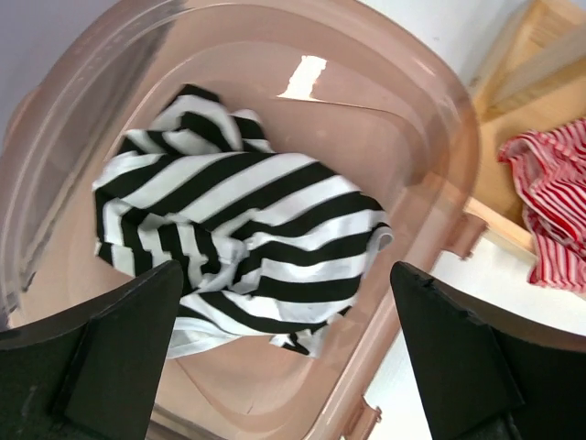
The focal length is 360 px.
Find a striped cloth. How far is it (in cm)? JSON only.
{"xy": [548, 160], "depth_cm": 36.7}
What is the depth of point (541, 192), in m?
0.38
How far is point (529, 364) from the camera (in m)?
0.07
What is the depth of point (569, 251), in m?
0.35
